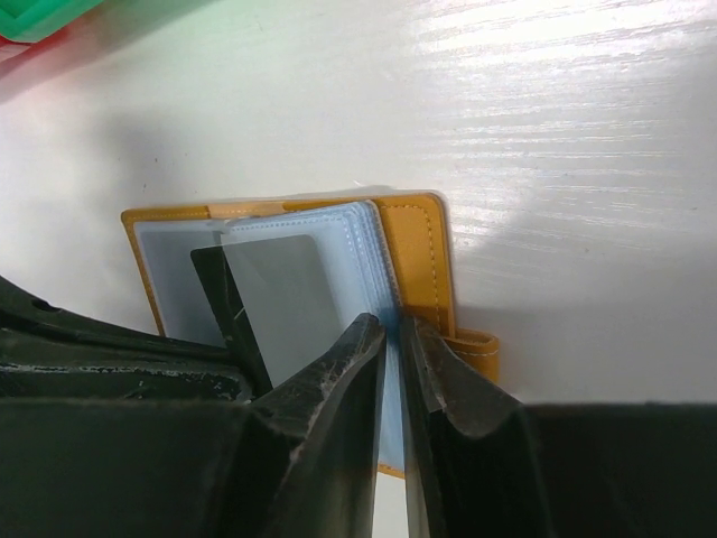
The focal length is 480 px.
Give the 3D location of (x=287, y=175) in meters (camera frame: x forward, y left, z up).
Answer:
(0.171, 0.024, 0.033)

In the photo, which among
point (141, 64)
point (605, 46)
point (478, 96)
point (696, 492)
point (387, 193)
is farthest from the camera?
point (141, 64)

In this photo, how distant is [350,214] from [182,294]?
114mm

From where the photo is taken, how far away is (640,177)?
4.16 inches

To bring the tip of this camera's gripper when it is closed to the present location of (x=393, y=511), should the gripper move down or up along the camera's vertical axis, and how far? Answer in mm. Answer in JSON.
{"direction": "down", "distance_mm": 81}

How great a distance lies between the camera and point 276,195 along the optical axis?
178 millimetres

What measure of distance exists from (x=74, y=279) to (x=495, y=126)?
10.74 inches

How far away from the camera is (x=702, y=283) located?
0.343 ft

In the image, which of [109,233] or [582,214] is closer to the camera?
[582,214]

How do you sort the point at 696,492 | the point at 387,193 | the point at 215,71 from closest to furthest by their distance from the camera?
the point at 696,492 → the point at 387,193 → the point at 215,71

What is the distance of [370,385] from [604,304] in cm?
6.4

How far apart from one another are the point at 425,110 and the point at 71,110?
7.55 inches

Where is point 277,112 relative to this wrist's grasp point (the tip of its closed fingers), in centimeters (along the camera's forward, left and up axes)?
(1.6, 3.8, 7.0)

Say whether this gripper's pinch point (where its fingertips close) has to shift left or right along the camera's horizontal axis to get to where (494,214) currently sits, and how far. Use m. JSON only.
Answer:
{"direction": "right", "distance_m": 0.027}

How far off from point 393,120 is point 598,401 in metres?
0.100

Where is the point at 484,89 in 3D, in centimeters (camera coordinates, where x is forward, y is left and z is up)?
(12.1, -3.2, 4.6)

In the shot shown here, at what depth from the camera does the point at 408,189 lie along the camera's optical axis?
0.144 meters

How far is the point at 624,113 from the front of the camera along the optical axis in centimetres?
10.4

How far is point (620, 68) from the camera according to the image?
10.2cm

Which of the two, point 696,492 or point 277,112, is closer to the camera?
point 696,492

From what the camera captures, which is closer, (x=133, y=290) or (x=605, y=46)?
(x=605, y=46)

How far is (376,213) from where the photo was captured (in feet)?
0.489

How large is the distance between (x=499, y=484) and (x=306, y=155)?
0.455 ft

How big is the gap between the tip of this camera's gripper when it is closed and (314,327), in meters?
0.036

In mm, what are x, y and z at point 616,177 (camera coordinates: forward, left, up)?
(109, -61, 22)

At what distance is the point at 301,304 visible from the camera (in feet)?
0.570

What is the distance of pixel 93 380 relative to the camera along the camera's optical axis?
179 millimetres
